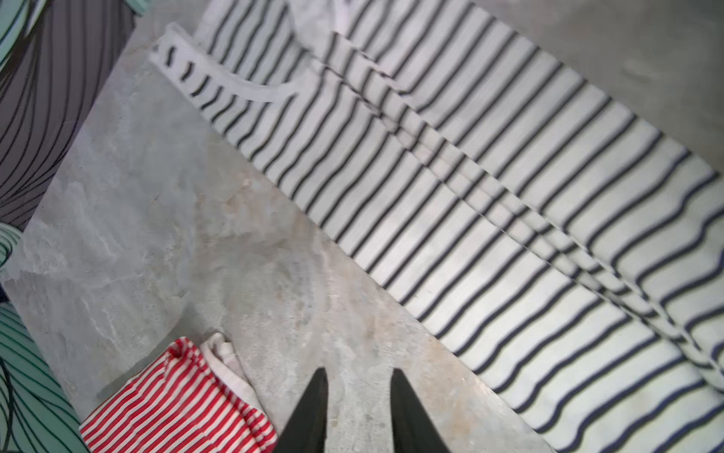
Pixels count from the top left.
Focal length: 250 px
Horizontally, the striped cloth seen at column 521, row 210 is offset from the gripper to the right.
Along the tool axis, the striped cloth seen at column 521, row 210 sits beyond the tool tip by 0.112 metres.
